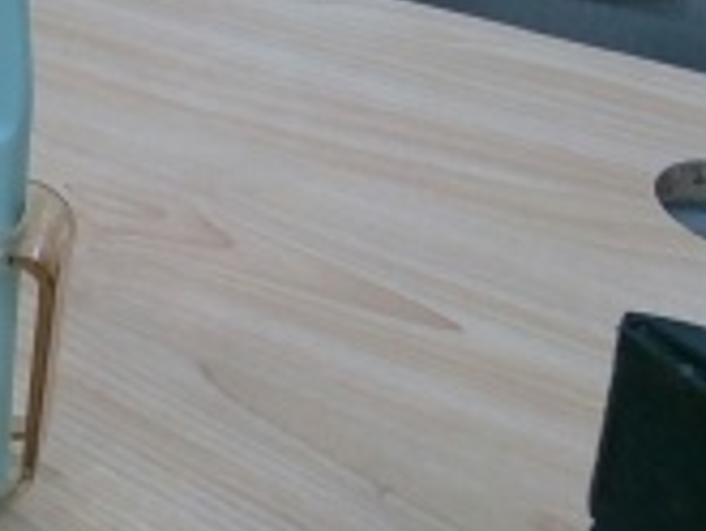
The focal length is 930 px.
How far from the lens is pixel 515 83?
390mm

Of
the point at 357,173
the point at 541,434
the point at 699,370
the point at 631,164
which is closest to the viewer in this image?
the point at 699,370

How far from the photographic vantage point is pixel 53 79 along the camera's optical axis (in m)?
0.352

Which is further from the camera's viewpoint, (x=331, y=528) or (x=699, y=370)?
(x=331, y=528)

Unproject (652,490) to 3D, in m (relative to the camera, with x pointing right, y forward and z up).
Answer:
(0.027, 0.096, -0.021)

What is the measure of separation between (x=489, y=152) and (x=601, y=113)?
0.056 metres

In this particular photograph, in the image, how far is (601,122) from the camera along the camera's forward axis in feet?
1.230

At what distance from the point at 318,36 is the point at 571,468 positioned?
22.3 centimetres

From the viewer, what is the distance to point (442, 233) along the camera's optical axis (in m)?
0.311

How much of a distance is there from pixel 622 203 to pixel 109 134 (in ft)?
0.577

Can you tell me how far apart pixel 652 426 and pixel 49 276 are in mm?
104

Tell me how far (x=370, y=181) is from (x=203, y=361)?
102mm

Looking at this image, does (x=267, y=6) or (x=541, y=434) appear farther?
(x=267, y=6)

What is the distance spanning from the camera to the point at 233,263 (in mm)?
286

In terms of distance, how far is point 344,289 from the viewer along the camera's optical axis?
284 mm

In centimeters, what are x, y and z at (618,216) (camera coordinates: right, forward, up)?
(8.3, 33.2, 1.6)

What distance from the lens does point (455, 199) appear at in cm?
32.6

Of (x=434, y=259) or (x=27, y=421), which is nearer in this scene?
(x=27, y=421)

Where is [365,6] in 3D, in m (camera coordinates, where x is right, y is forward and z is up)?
(0.004, 0.426, 0.114)

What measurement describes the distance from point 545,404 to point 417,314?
0.043m

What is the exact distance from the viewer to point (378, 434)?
0.805 feet

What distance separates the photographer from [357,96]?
36.9 cm

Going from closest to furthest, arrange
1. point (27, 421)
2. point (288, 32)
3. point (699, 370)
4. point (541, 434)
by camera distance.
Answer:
point (699, 370) → point (27, 421) → point (541, 434) → point (288, 32)
